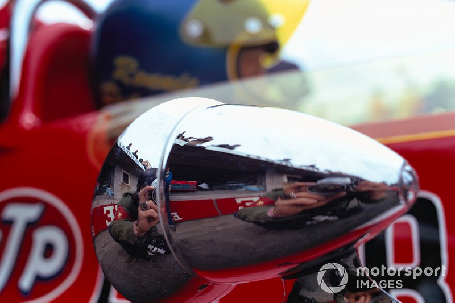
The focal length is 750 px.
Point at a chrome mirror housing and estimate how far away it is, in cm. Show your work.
Position in the image: (242, 195)
Opposite edges: (92, 214), (415, 175)
Apparent size = sqrt((415 - 92)^2 + (214 - 175)^2) = 325 px
True size ≈ 18.0 cm
Distance from the camera = focal length * true size / apparent size = 750 * 18.0 / 325 = 41.5 cm
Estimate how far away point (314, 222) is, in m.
0.396
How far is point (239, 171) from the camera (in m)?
0.407
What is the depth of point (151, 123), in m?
0.460
